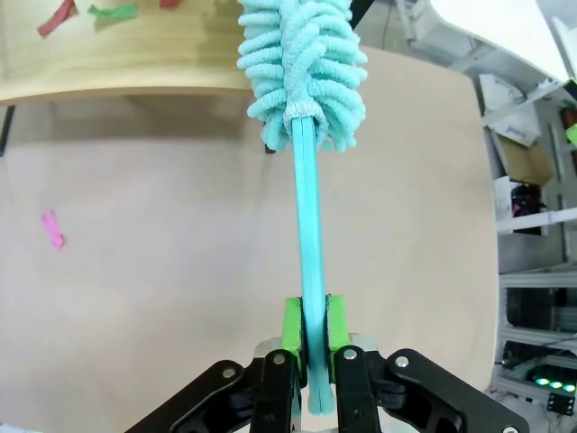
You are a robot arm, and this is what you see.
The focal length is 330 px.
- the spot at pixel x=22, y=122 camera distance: 33.5 centimetres.
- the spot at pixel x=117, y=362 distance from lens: 34.3 centimetres.
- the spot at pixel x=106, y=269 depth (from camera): 35.4 centimetres.
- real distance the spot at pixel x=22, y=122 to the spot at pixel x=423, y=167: 61.0 centimetres.
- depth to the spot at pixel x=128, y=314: 35.5 centimetres.
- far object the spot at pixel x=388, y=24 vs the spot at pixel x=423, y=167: The spot at pixel x=388, y=24.
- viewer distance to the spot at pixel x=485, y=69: 170.1 centimetres.
